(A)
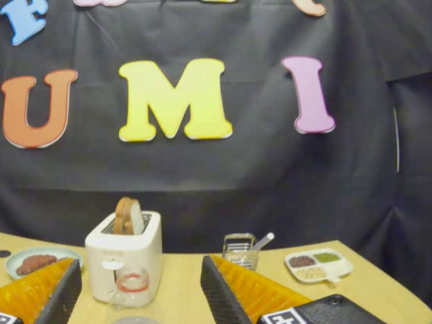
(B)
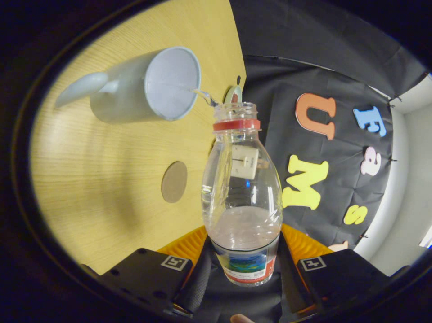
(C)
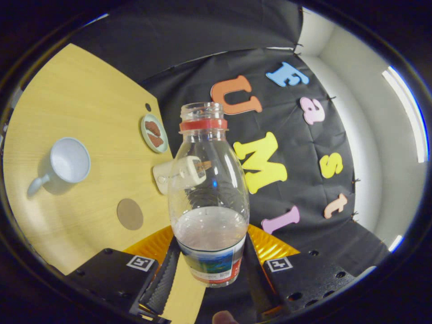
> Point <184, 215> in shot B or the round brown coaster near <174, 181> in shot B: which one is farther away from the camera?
point <184, 215> in shot B
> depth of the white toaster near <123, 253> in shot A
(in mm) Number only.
366
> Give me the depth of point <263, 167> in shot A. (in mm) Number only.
727
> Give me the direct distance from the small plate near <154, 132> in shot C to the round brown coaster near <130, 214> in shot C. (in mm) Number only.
443
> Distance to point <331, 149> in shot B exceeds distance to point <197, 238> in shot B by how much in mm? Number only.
572
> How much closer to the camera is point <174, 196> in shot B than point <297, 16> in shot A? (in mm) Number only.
426
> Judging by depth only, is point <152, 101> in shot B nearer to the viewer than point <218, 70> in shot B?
yes
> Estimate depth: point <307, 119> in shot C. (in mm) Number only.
845
